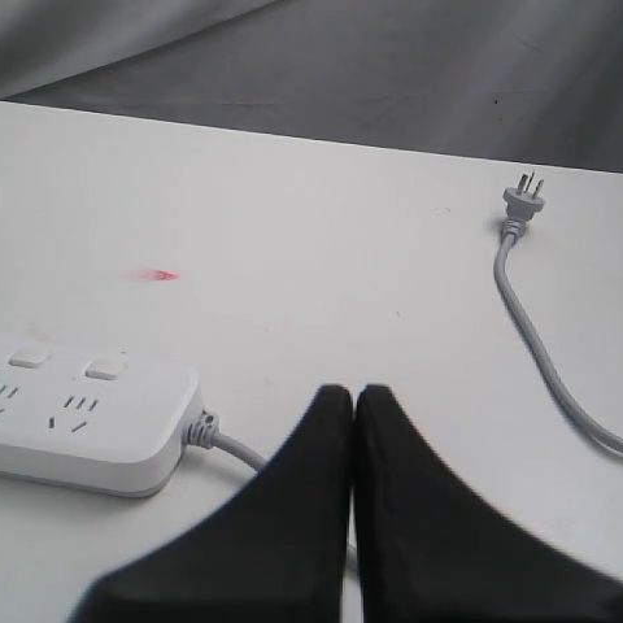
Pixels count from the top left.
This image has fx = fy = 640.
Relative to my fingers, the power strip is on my left.
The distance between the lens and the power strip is 303 millimetres.
